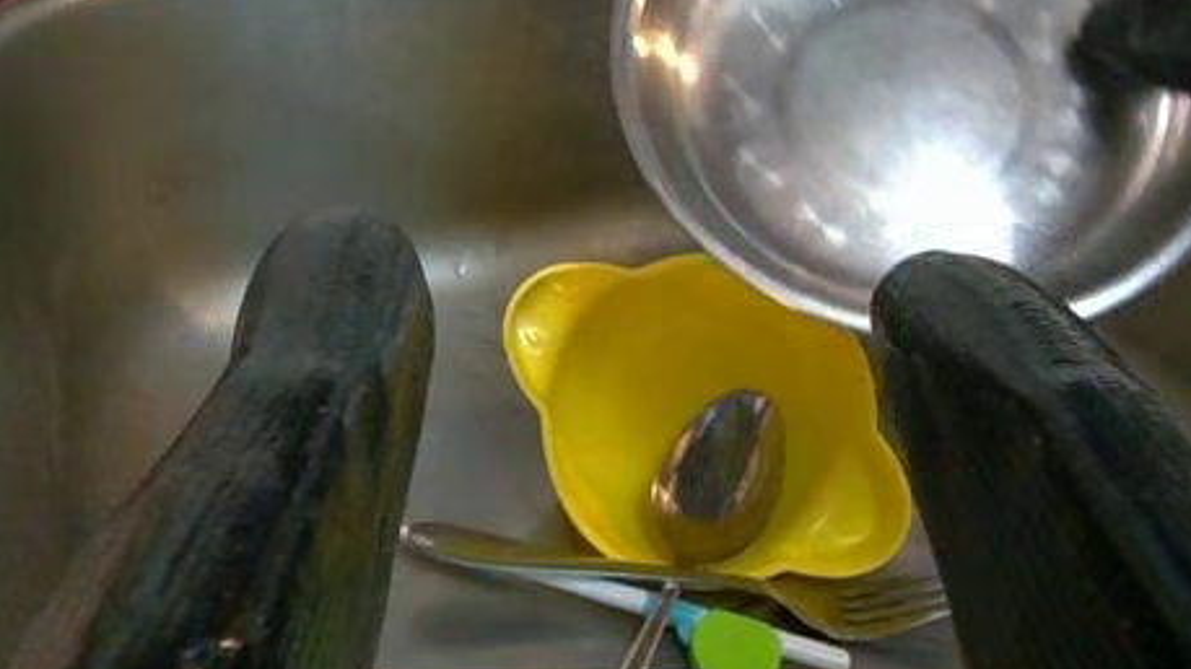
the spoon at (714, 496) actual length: 6.0 cm
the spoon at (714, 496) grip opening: 3.7 cm
